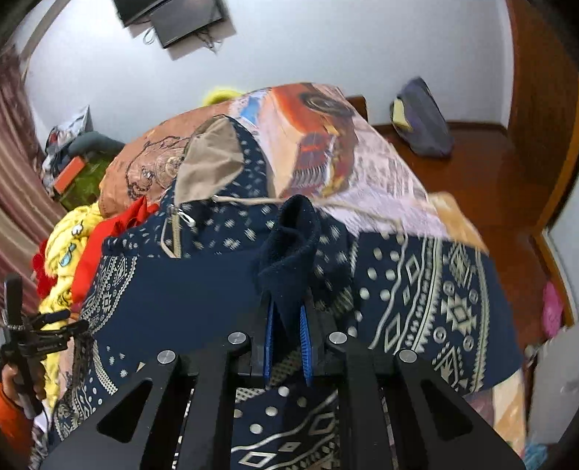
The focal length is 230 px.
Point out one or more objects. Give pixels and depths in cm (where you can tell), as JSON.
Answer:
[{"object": "zipper", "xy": [172, 231], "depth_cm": 26.9}, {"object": "bed", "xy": [381, 161], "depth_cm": 34.2}, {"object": "sleeve cuff", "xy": [289, 246]}, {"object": "cream drawcord", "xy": [326, 203]}]

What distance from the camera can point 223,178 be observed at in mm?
337

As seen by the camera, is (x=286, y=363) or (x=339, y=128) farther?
(x=339, y=128)

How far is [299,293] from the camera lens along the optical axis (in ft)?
0.32

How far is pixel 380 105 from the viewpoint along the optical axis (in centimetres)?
117.6

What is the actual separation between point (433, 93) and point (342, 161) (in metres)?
1.35

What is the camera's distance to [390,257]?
0.601ft

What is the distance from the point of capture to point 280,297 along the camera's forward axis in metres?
0.10

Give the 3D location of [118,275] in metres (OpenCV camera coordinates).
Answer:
(-0.262, 0.061, 0.273)

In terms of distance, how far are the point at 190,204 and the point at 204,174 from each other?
86 mm

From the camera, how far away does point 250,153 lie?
0.38m

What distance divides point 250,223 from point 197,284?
0.09m

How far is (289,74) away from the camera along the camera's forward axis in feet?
3.49

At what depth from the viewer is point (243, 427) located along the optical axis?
11.8 cm

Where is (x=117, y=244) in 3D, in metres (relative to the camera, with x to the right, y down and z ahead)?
(-0.288, 0.016, 0.300)

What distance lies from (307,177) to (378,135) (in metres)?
0.20

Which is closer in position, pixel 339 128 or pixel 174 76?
pixel 339 128

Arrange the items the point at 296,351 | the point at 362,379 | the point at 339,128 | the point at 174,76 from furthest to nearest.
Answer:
the point at 174,76 > the point at 339,128 > the point at 296,351 > the point at 362,379
